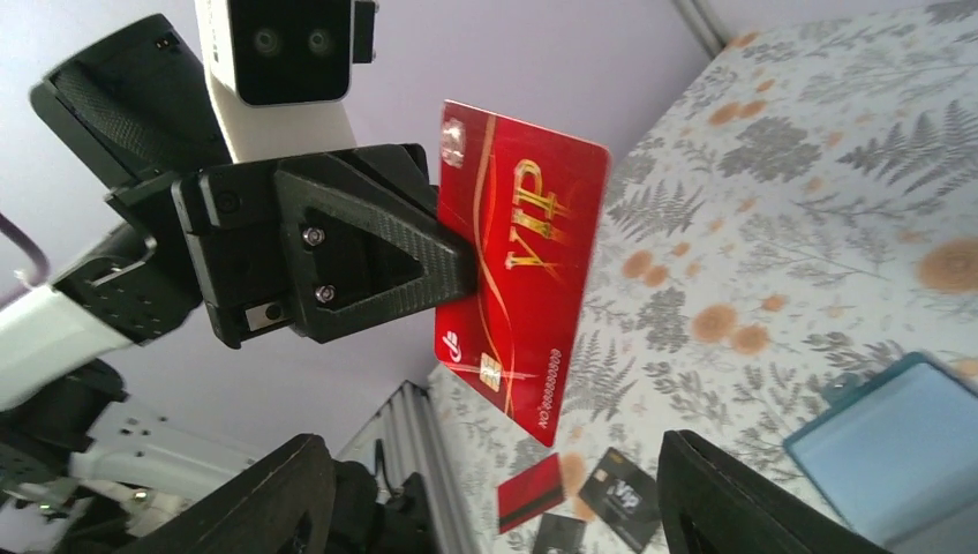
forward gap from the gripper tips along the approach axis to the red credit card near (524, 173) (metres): 0.045
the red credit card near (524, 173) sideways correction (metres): 0.005 right
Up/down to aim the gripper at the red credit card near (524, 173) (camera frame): up
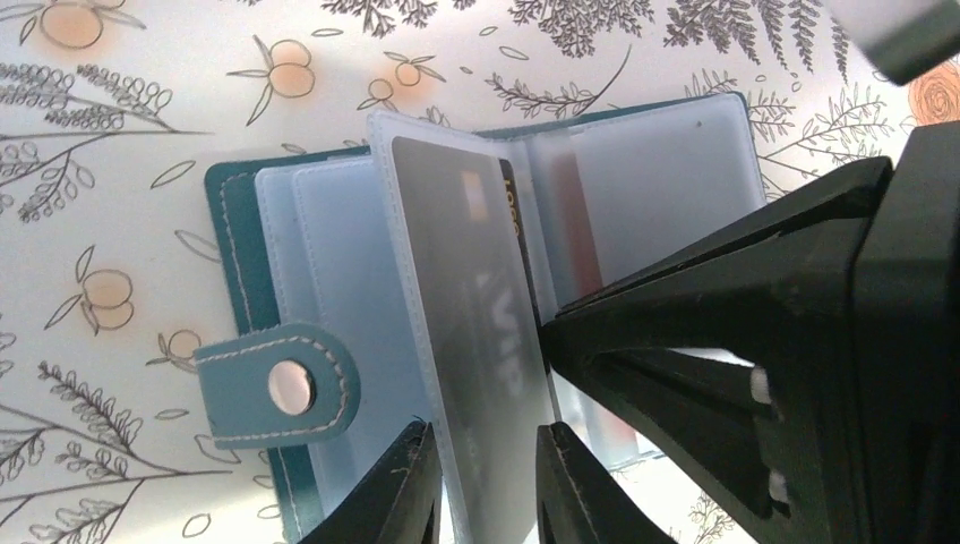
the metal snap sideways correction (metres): 0.037 left
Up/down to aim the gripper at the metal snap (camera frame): up
